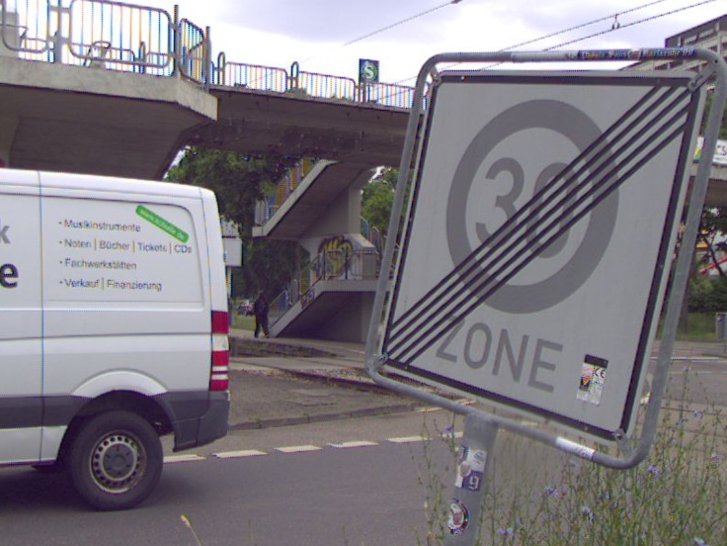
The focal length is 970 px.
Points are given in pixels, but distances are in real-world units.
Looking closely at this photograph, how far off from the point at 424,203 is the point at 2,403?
4.64 meters

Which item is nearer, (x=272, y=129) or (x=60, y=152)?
(x=60, y=152)

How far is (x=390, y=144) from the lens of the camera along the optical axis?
27.3 metres

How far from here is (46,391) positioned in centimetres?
658

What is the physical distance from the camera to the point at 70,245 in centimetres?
671

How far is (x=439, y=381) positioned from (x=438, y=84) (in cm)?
77

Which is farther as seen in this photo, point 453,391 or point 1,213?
point 1,213

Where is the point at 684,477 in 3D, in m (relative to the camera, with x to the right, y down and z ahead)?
(2.68, 1.66, 8.50)

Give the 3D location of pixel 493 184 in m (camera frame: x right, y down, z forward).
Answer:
(0.33, -0.22, 2.56)

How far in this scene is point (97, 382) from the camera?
6741 millimetres

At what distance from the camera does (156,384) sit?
23.0 ft

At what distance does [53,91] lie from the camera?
42.7ft

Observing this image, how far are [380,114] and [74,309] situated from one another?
19.3m

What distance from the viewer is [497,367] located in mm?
2488

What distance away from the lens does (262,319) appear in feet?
113

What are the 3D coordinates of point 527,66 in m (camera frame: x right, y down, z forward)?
(0.41, -0.50, 2.53)

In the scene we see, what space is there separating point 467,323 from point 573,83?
0.63 m

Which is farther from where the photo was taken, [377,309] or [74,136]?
[74,136]

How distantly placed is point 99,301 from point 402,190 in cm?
452

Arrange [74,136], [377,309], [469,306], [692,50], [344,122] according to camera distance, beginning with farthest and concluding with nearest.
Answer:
[344,122]
[74,136]
[377,309]
[469,306]
[692,50]

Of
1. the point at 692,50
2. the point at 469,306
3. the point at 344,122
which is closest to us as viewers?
the point at 692,50

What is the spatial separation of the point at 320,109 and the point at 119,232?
59.0 ft

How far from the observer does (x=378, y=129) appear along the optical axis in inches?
1038
